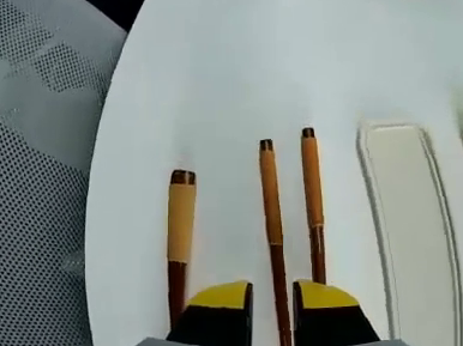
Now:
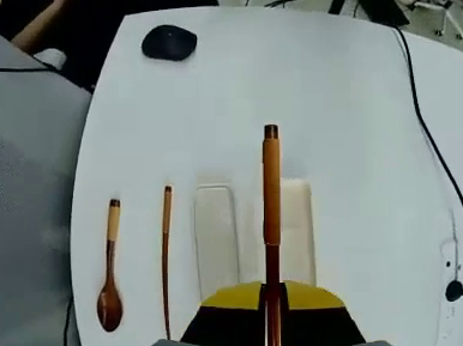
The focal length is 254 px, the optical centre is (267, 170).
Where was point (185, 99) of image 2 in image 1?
[295, 12]
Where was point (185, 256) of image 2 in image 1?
[363, 270]
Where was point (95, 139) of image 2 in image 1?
[136, 77]
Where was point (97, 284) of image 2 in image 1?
out of view
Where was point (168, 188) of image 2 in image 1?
[307, 133]
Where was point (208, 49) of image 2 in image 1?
out of view
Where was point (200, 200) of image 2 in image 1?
[375, 151]
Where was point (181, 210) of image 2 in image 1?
[341, 173]
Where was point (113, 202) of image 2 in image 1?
[179, 177]
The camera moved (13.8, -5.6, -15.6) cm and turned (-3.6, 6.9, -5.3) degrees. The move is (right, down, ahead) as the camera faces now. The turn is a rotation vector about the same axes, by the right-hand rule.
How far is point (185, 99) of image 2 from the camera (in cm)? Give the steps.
Match in image 1: (295, 12)
Lens distortion: too large to triangulate
Estimated depth ≈ 35.4 cm
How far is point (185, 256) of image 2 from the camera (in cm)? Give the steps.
Match in image 1: (363, 270)
Lens distortion: too large to triangulate
Estimated depth ≈ 29.7 cm
